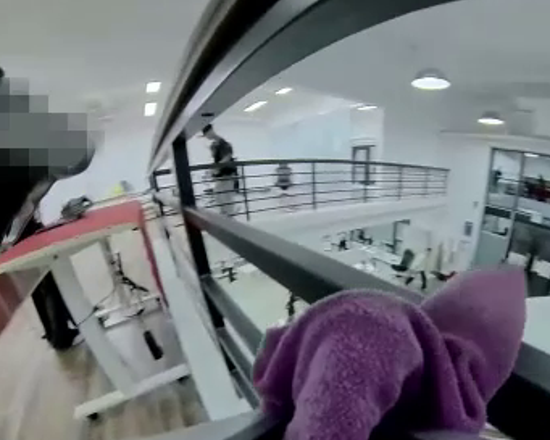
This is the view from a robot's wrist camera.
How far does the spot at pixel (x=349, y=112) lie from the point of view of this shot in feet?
approx. 19.2 ft
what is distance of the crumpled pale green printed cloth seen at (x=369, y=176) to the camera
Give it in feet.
not in the image
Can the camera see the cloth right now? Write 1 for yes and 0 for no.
1
